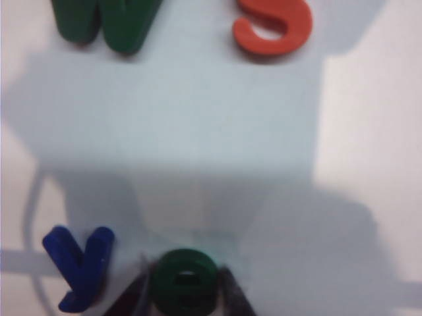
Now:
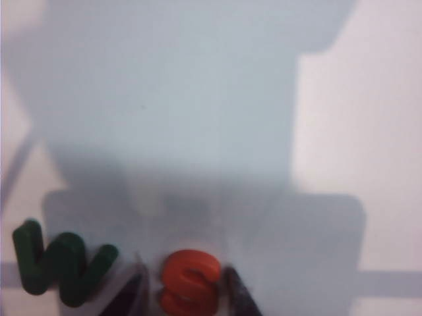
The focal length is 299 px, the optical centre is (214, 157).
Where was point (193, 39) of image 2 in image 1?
out of view
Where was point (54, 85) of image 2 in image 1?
out of view
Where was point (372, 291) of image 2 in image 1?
out of view
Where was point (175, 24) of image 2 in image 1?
out of view
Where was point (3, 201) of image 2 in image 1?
out of view
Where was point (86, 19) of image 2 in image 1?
out of view
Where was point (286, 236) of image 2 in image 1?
out of view
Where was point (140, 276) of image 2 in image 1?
on the gripper
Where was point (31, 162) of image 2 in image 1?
out of view
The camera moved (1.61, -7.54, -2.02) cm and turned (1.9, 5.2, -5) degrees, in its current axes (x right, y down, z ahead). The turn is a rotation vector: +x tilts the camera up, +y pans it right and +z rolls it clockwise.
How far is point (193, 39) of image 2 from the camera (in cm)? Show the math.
Same point in image 1: out of view, so can't triangulate
Depth by eye ≈ 8.0 cm
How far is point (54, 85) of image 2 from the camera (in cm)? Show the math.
Same point in image 1: out of view, so can't triangulate
Depth by eye ≈ 8.4 cm
